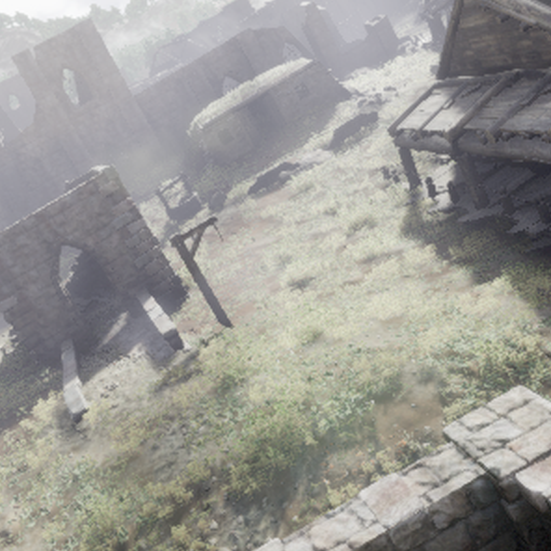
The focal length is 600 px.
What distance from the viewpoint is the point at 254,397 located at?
13797 millimetres

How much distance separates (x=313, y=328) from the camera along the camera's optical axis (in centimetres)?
1579

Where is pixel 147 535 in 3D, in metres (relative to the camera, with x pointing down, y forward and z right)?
(5.07, 12.11, -2.59)

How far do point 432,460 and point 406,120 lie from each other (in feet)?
52.9

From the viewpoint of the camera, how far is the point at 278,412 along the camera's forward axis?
1293cm

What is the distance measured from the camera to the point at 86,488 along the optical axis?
44.6ft

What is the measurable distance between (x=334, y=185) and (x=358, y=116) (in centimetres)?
568

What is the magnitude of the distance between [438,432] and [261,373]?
4415 millimetres

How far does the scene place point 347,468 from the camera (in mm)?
11790

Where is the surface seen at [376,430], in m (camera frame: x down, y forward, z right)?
(2.87, 12.06, 1.82)

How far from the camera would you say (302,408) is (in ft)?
41.0

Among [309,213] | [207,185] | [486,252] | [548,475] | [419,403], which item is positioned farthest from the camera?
[207,185]

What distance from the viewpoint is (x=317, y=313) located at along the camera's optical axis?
1710cm

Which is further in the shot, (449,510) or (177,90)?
(177,90)

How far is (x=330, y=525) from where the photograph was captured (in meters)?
8.32

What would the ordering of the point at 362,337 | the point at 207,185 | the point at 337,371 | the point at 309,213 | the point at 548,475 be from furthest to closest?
the point at 207,185, the point at 309,213, the point at 362,337, the point at 337,371, the point at 548,475

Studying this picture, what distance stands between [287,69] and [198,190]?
389 inches

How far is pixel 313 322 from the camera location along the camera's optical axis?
624 inches

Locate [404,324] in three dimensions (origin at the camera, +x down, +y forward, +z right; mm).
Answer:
(1084, 14949, 2952)

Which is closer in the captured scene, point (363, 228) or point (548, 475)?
point (548, 475)

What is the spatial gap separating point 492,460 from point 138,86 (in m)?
65.6

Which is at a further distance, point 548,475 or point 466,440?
point 466,440

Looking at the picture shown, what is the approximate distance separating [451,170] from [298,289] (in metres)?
8.34
